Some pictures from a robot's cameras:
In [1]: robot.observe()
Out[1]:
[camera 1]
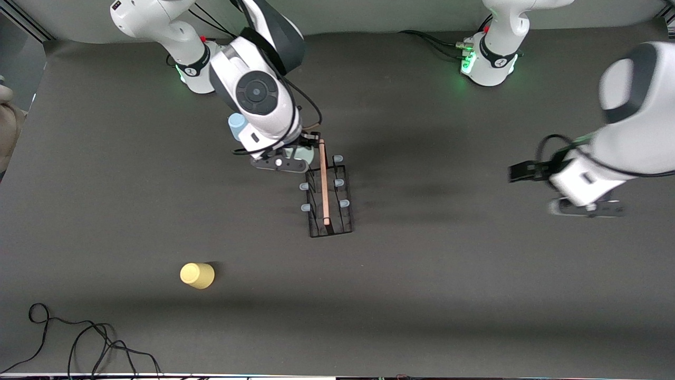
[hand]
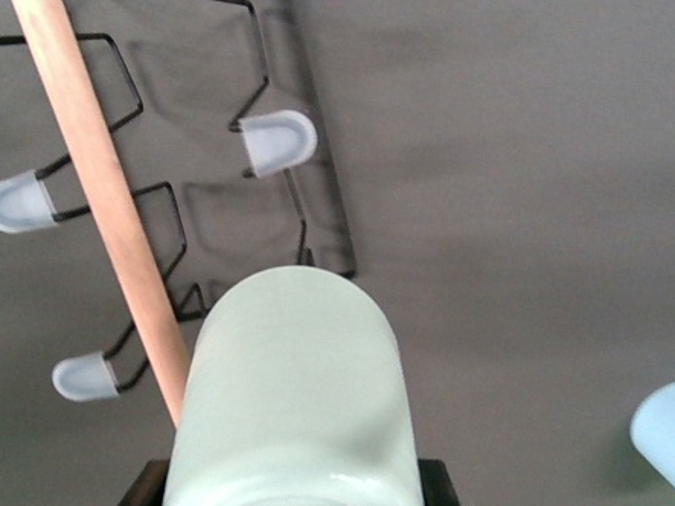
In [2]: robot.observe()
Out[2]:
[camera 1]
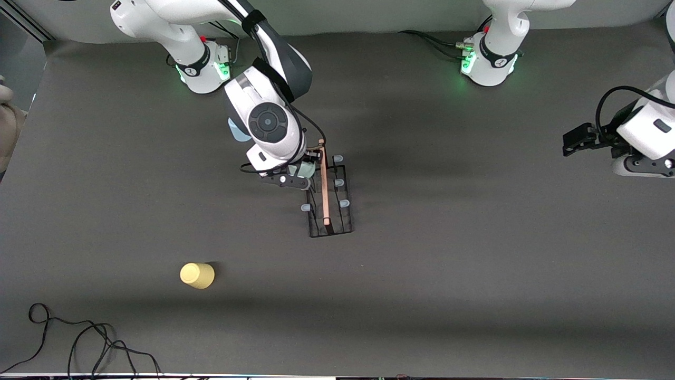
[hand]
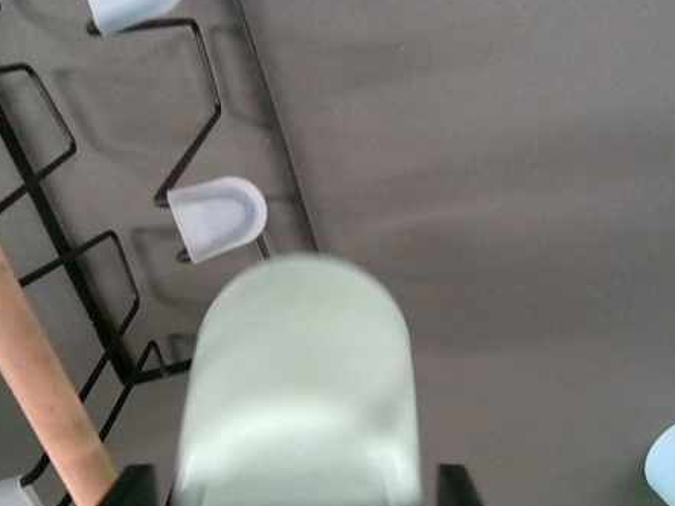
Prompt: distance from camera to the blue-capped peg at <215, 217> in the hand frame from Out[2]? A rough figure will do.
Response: 6 inches

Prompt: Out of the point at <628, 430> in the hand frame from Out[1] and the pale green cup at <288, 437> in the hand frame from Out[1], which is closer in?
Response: The pale green cup at <288, 437> in the hand frame from Out[1]

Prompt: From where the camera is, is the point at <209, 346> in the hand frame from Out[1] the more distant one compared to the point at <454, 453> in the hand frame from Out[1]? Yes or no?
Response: No

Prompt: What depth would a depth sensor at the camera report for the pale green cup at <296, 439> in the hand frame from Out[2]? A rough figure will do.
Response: 5 inches

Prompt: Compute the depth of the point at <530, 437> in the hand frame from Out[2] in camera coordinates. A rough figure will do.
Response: 15 inches

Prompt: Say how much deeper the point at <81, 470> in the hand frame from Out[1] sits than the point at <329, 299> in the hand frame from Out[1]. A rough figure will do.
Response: 10 inches

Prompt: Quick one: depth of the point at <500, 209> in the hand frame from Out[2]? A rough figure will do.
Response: 13 inches

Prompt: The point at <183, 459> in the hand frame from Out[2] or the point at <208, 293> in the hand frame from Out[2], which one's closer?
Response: The point at <183, 459> in the hand frame from Out[2]

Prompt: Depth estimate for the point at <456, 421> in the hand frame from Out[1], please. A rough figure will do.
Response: 17 inches

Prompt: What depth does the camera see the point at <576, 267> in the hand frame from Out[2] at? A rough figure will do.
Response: 14 inches

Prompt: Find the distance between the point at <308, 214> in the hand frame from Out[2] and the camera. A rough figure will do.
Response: 13 inches

